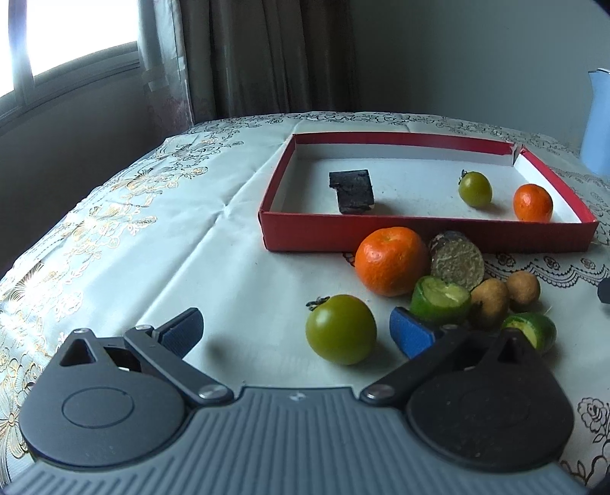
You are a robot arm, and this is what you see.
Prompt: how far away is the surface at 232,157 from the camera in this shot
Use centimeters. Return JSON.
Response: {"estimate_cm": 39.4}

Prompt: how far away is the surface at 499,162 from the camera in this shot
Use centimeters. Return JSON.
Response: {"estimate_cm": 30.8}

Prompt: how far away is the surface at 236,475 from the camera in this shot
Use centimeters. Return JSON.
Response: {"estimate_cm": 3.6}

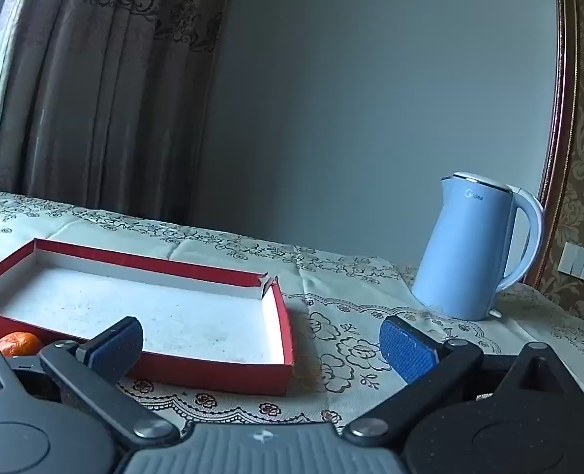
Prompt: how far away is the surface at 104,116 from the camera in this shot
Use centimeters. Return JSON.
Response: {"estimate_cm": 90.6}

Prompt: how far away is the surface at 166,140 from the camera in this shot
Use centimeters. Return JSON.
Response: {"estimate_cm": 125.0}

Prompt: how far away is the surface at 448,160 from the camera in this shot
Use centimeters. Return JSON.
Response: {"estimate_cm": 111.6}

